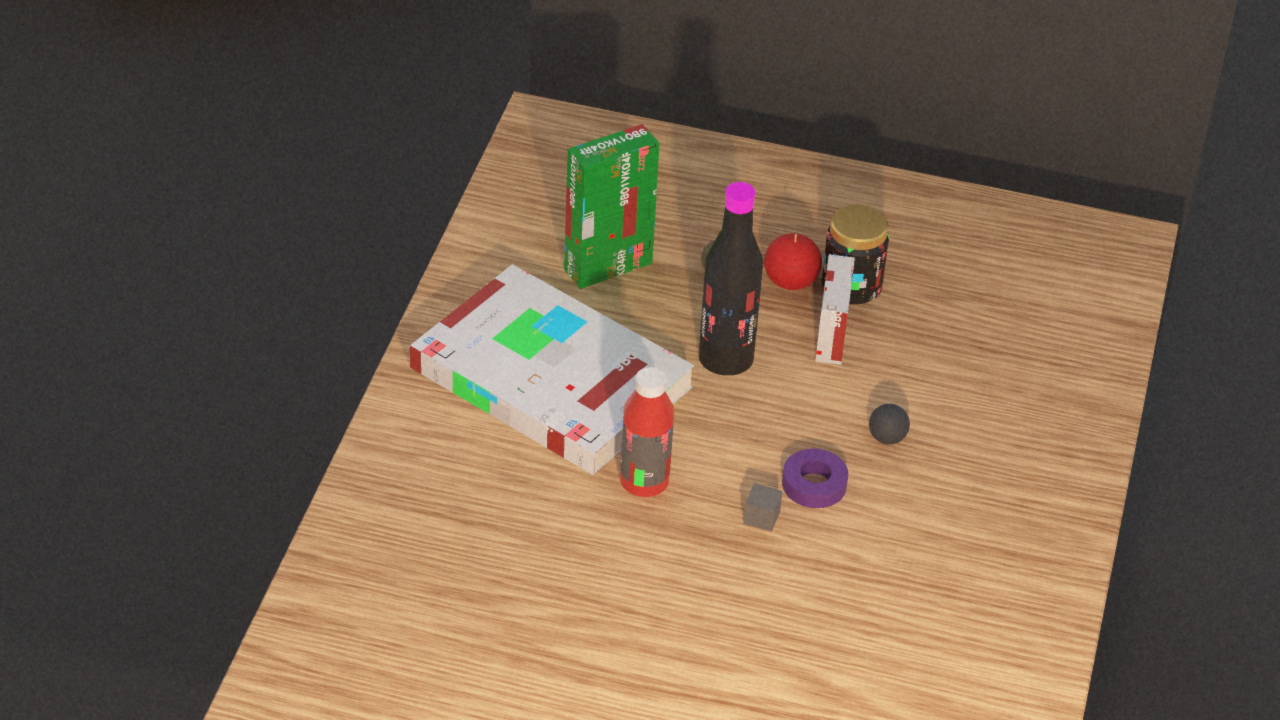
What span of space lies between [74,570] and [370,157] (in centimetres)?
91.0

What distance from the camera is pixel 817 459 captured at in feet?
9.271

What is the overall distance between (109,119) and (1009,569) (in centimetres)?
196.1

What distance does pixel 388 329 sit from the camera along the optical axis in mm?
3894

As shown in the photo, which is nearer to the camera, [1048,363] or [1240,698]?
[1048,363]

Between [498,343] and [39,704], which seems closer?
[498,343]

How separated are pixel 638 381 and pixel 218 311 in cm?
133.2

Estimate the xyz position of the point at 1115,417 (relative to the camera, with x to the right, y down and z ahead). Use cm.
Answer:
(50.4, 6.1, 291.6)

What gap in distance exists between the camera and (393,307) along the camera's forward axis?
3.927 m

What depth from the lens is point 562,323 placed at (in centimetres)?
294.0

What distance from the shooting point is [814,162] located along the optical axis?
320.5 cm

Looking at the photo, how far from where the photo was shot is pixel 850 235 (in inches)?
116.75

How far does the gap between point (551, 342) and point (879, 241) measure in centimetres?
37.3

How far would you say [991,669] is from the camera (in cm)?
265.6

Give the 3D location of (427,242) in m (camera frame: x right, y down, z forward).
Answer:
(-0.311, -0.172, 4.032)

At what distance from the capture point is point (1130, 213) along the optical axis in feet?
10.800

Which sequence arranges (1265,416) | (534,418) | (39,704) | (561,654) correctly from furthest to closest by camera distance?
(1265,416) → (39,704) → (534,418) → (561,654)
